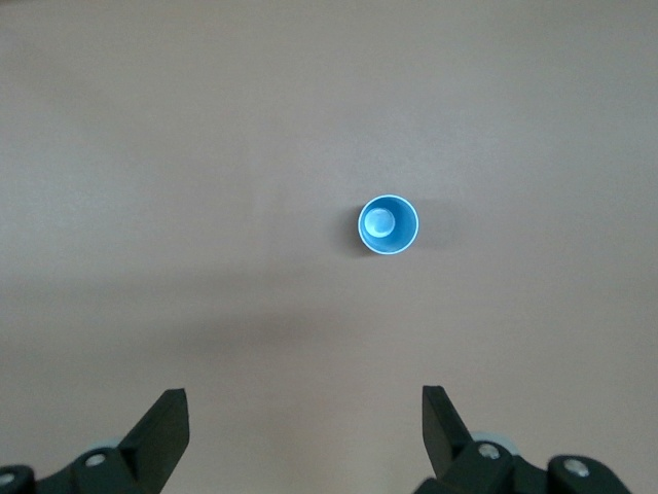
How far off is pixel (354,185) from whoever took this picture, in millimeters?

625 mm

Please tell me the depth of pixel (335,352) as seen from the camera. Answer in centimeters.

65.3 cm

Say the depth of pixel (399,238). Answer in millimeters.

602 mm

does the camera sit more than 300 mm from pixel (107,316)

yep

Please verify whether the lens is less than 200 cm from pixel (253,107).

yep

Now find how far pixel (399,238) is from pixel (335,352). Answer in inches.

8.5 in

